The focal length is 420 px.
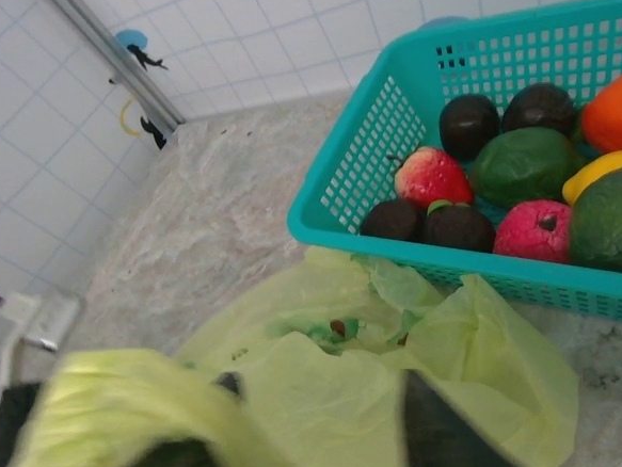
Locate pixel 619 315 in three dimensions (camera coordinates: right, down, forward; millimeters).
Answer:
(198, 53, 264)

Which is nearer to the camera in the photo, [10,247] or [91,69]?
[10,247]

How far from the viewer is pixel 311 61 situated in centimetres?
64.1

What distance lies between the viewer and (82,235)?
0.750m

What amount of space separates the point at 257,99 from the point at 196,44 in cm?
13.3

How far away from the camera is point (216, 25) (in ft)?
2.130

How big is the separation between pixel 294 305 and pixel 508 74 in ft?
0.971

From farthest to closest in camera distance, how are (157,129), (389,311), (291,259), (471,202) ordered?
(157,129)
(291,259)
(471,202)
(389,311)

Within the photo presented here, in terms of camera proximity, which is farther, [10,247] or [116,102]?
[116,102]

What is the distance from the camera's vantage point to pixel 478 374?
265 millimetres

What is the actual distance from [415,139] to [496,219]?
0.432 ft

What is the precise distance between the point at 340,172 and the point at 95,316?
1.389 ft

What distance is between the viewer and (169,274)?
0.559 meters

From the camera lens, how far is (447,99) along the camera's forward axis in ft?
1.466

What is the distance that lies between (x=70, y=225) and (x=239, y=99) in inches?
14.77

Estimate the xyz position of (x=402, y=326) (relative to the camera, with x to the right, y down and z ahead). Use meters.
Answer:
(0.070, 0.071, 0.317)

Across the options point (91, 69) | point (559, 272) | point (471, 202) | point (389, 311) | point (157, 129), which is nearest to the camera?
point (559, 272)

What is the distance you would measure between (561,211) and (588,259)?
56 millimetres

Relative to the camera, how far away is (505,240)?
29.4 cm

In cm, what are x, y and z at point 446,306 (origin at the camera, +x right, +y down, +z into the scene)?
(9.5, 5.1, 29.0)

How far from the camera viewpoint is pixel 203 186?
653 mm

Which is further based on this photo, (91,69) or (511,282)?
(91,69)

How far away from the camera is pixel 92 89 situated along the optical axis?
756mm
